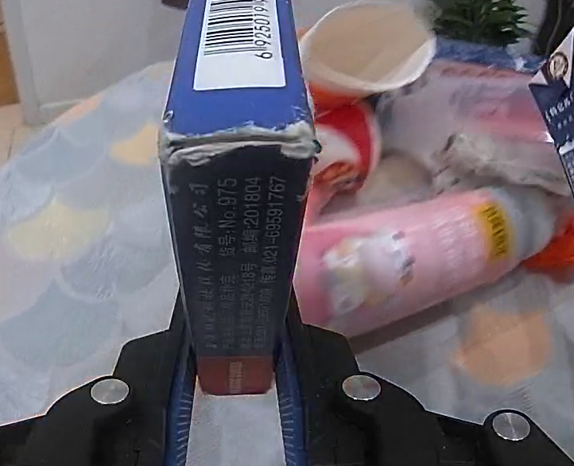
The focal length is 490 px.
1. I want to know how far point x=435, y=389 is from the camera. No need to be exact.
about 0.20 metres
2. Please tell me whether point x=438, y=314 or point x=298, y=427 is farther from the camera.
point x=438, y=314
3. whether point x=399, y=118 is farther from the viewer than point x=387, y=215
yes
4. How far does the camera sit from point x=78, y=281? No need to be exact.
about 0.23 metres
